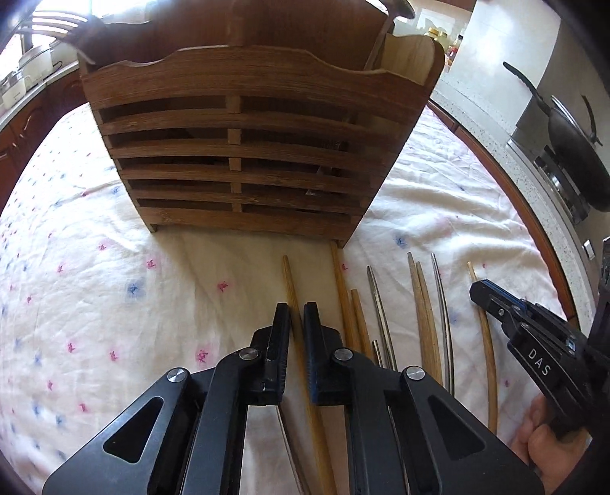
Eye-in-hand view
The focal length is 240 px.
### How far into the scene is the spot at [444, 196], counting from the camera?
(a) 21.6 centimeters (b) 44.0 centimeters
(a) 21.6 centimeters

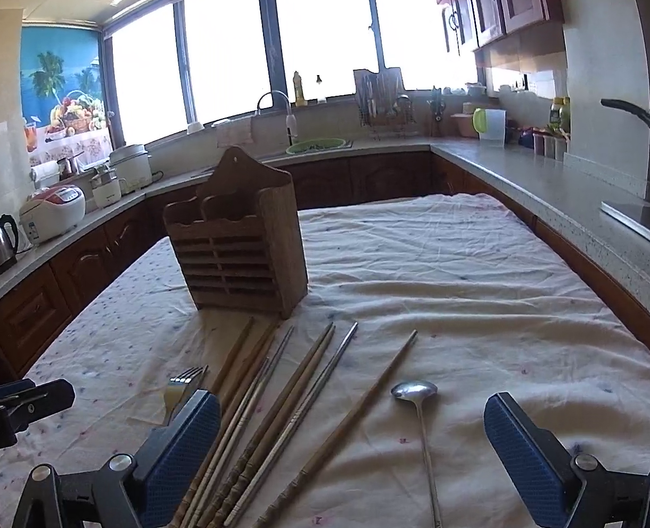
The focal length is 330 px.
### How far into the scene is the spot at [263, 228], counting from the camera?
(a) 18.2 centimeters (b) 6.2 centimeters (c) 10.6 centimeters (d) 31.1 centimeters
(d) 31.1 centimeters

